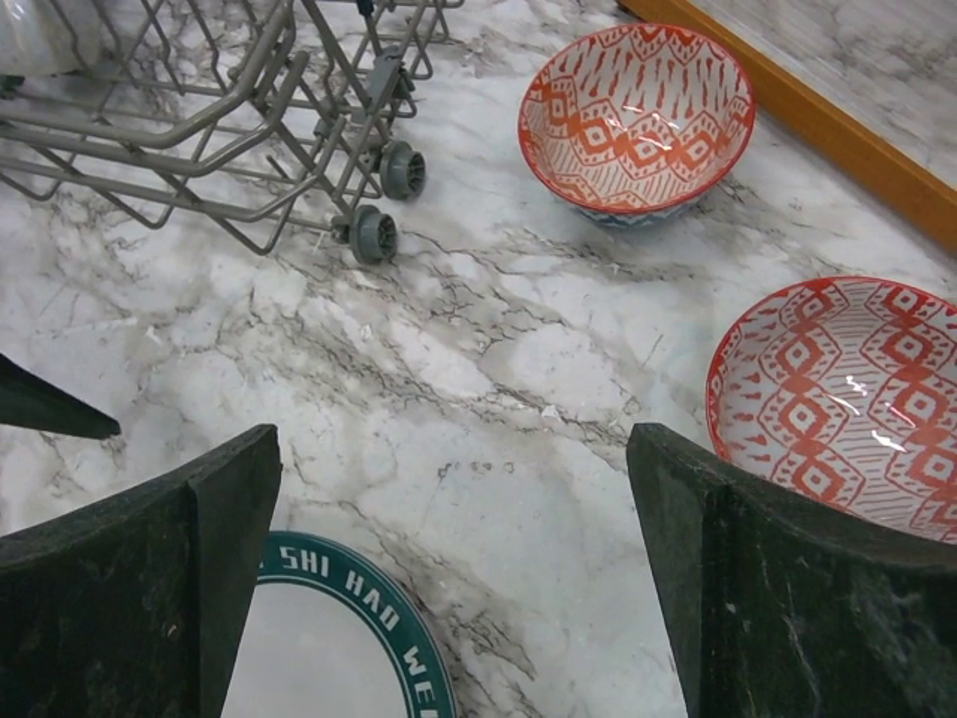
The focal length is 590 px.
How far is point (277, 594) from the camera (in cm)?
30.8
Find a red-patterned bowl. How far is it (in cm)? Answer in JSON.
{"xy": [636, 118], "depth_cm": 34.7}
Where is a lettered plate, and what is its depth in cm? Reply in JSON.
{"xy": [337, 643], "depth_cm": 29.6}
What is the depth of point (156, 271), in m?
0.414
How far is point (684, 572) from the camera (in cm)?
11.1
